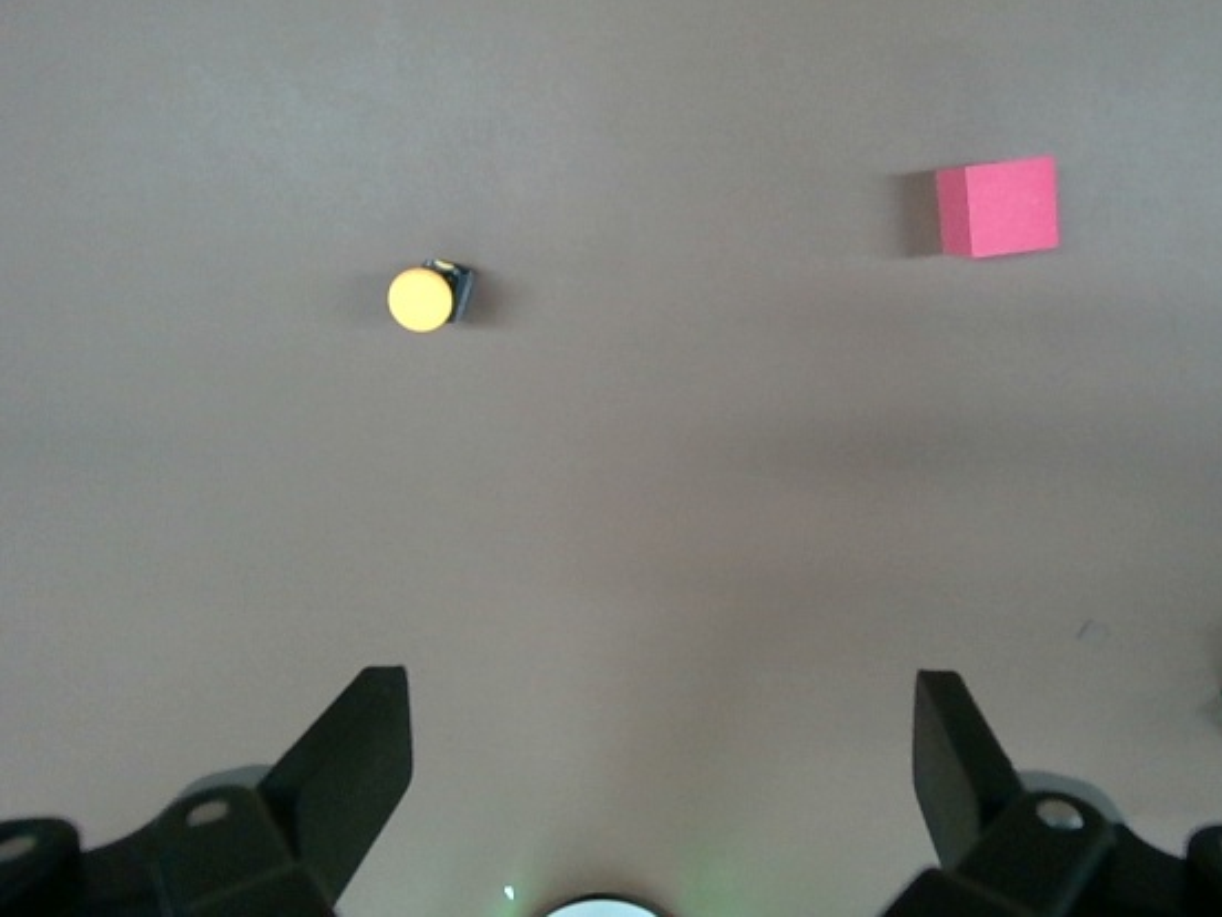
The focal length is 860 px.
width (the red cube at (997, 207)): 0.076 metres
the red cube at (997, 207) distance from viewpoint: 0.556 metres
